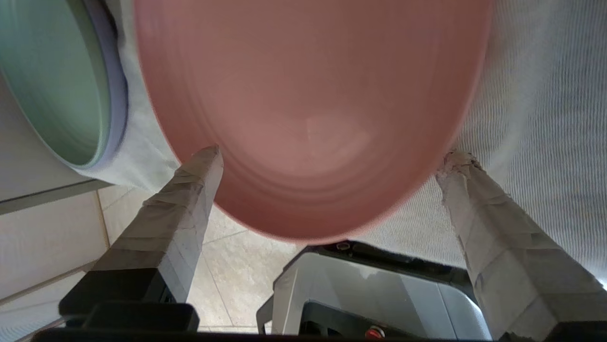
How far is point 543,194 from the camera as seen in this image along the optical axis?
118mm

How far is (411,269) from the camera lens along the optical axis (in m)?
0.41

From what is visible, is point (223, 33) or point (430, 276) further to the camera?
point (430, 276)

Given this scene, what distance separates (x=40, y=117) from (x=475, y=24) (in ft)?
1.36

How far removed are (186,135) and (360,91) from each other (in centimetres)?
12.2

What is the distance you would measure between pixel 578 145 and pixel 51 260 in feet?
6.03

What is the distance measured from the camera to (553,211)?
0.387 ft

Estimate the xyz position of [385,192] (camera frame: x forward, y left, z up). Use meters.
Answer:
(0.138, -0.037, -0.010)

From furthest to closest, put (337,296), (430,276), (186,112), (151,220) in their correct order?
(337,296) → (430,276) → (186,112) → (151,220)

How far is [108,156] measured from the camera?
0.902ft

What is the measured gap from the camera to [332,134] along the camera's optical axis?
0.15m

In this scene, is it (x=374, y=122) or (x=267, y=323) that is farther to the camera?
(x=267, y=323)

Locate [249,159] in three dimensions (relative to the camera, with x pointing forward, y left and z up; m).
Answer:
(0.196, 0.034, 0.007)

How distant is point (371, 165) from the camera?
0.15m

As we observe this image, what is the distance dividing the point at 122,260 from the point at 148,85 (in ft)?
0.50

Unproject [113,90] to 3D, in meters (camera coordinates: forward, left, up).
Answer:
(0.237, 0.147, 0.062)

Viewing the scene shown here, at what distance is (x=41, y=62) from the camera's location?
12.10 inches

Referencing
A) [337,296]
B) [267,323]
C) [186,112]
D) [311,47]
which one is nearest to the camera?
[311,47]

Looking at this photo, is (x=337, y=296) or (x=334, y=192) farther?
(x=337, y=296)

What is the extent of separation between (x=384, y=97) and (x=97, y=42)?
0.701ft

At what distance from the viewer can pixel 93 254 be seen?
1.55 metres

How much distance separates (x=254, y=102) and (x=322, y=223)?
0.262ft

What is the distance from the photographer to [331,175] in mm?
165
